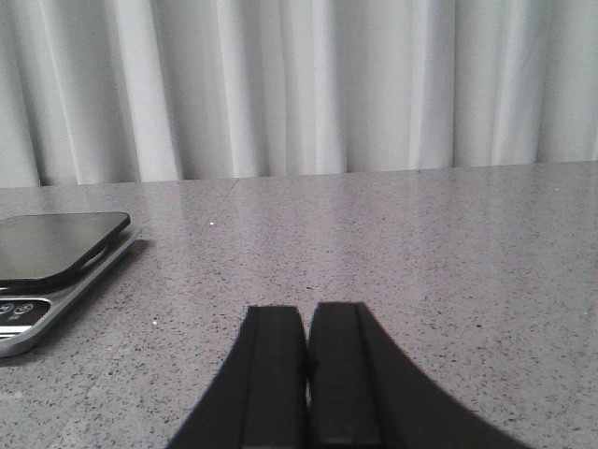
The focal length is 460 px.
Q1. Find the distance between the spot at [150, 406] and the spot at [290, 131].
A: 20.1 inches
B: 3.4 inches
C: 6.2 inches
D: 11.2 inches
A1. A

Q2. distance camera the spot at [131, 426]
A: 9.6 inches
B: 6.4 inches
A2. A

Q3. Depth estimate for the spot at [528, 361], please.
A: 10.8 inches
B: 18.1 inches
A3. A

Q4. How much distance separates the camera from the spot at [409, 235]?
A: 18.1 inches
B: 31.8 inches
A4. A

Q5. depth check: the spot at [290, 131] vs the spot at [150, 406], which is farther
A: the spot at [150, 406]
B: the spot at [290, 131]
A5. B

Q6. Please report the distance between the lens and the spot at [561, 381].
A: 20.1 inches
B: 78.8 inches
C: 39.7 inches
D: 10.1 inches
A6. D

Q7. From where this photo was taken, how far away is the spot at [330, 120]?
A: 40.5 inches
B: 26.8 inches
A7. B

